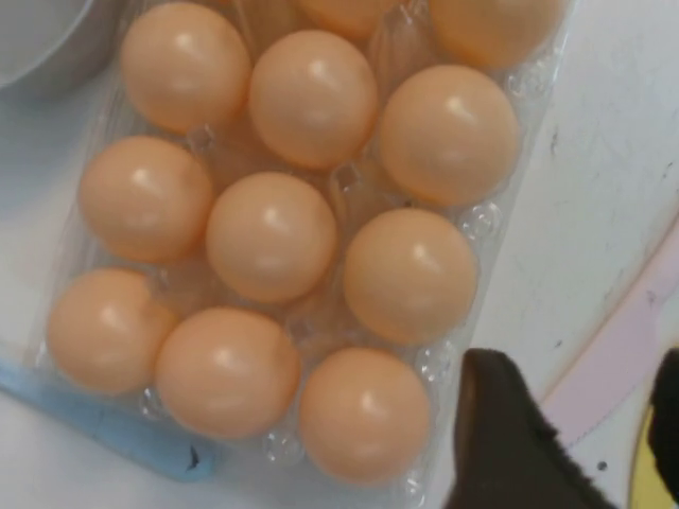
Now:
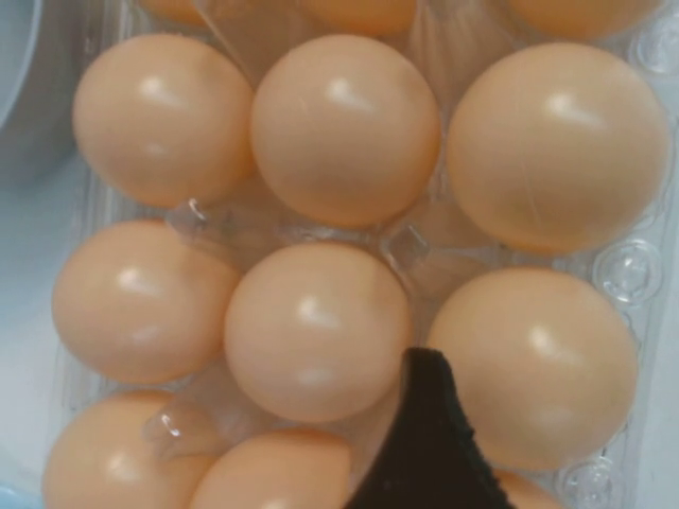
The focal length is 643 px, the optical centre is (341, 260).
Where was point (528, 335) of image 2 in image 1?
[414, 249]
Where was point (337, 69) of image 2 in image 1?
[316, 55]
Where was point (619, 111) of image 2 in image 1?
[490, 117]
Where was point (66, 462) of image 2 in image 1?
[72, 303]
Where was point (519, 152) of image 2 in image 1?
[426, 131]
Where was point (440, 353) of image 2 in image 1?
on the gripper
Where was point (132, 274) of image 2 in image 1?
[143, 173]
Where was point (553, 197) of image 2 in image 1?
[442, 164]
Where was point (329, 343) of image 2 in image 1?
[283, 239]
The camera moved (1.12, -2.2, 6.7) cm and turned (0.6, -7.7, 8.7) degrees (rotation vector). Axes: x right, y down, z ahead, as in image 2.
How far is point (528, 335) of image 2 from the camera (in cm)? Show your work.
In image 1: (414, 249)
Lens distortion: small
Corrected for the turn = (414, 249) rotated by (-0.6, 7.7, -8.7) degrees = (501, 238)
Shift in y = 238 - 335 = -97 px
Pixels from centre = 238 - 260 = -22 px
Depth = (focal length × move down - pixels from centre × move ahead) / shift = (643 × (-2.2) - (-22) × 6.7) / (-97) = (-1414.6 - (-147.4)) / (-97) = -1267.2 / (-97) = 13.1 cm
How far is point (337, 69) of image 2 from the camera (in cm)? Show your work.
In image 1: (316, 55)
Lens distortion: small
Corrected for the turn = (316, 55) rotated by (-0.6, 7.7, -8.7) degrees = (372, 62)
Shift in x = 372 - 337 = 35 px
Pixels from centre = 372 - 341 = 31 px
Depth = (focal length × move right - pixels from centre × move ahead) / shift = (643 × 1.12 - 31 × 6.7) / 35 = (720.16 - 207.7) / 35 = 512.46 / 35 = 14.6 cm
